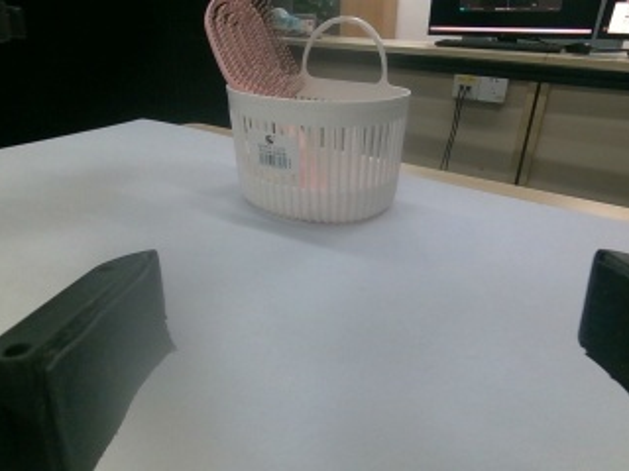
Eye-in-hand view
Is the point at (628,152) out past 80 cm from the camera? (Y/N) Y
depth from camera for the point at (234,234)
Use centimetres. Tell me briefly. It's roughly 34 cm from the lens.
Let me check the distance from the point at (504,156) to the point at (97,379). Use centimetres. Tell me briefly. approx 156 cm
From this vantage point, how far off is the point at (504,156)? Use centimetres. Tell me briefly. Approximately 143 cm.
